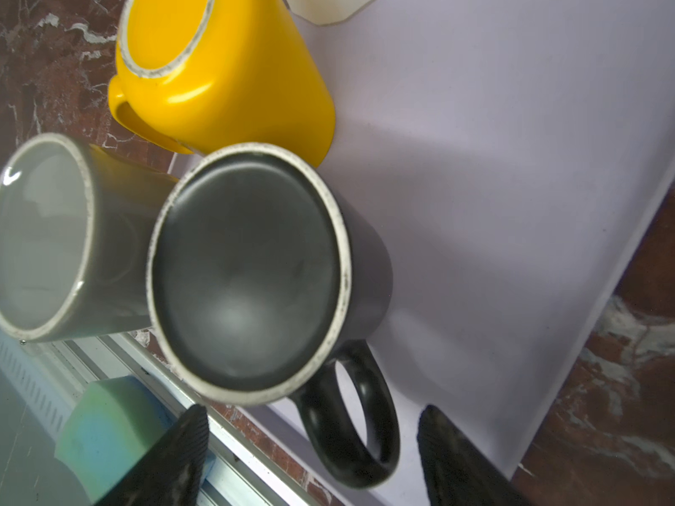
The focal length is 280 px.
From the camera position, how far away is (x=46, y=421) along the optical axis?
253 mm

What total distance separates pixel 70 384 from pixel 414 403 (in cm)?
31.2

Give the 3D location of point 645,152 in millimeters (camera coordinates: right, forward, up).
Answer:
(135, 142, 42)

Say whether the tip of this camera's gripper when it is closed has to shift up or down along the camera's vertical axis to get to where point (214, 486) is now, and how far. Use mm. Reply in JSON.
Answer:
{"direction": "down", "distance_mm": 107}

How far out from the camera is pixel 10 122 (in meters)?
0.32

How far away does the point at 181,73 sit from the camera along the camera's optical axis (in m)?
0.10

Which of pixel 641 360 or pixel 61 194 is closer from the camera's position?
pixel 61 194

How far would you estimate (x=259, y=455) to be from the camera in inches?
7.43

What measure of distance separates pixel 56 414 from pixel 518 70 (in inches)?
17.57

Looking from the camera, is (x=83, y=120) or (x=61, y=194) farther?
(x=83, y=120)

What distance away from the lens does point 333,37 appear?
19.4 cm

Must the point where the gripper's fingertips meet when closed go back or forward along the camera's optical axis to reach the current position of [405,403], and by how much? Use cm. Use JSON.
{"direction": "forward", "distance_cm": 6.8}

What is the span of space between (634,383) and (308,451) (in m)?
0.16

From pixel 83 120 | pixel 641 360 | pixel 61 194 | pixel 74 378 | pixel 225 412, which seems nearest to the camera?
pixel 61 194

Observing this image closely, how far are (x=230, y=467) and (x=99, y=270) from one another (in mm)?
171

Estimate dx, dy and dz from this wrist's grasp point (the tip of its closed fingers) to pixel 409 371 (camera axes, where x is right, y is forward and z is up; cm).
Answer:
(5.0, 6.9, -1.0)

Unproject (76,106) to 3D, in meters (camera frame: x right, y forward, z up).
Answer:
(-0.285, 0.283, 0.150)

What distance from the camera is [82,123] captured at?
27.8 centimetres

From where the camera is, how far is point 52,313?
0.09 meters

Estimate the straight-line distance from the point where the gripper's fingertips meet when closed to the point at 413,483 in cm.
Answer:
10.4

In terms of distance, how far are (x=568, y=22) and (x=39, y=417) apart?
50.2 centimetres

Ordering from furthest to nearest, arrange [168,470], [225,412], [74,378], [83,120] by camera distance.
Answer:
[83,120] → [74,378] → [225,412] → [168,470]

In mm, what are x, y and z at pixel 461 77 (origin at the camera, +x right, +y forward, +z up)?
(68, 168, 92)

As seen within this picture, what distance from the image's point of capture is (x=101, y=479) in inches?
7.18

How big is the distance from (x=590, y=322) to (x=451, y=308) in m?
0.05

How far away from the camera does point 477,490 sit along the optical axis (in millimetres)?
64
